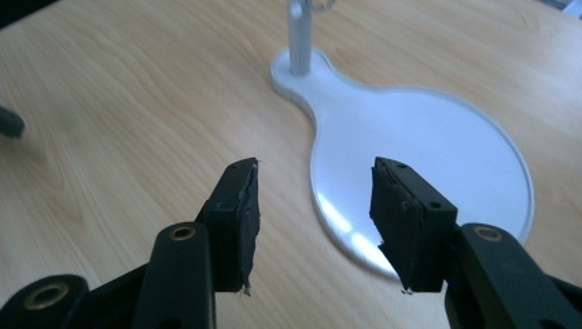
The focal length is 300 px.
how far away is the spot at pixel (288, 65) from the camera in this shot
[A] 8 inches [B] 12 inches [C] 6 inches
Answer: B
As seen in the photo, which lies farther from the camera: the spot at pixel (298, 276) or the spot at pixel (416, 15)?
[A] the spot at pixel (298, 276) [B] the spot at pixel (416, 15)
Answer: B
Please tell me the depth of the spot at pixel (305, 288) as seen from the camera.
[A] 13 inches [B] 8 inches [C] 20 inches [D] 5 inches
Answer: B
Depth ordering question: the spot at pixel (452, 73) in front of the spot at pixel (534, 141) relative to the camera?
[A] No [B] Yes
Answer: A
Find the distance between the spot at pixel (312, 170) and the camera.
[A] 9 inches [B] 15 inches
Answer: A
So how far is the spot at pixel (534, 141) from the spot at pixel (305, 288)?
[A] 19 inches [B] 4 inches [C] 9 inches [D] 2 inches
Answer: C
